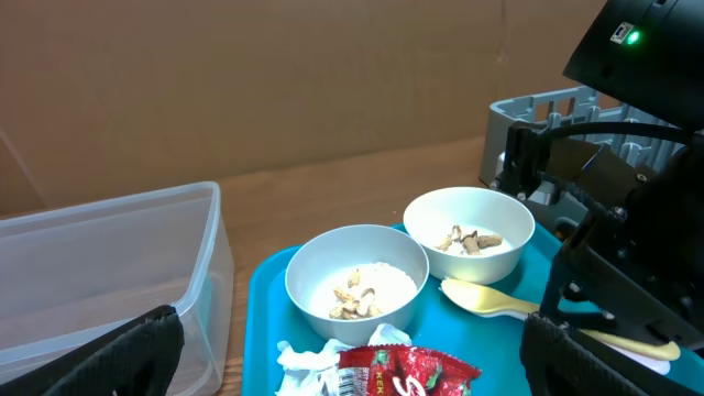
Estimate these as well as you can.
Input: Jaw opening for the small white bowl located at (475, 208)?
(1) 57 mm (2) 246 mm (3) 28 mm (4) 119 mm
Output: (4) 119 mm
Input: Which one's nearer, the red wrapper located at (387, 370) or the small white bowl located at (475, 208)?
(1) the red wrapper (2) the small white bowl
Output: (1) the red wrapper
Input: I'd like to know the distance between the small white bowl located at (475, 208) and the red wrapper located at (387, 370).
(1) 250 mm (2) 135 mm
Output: (1) 250 mm
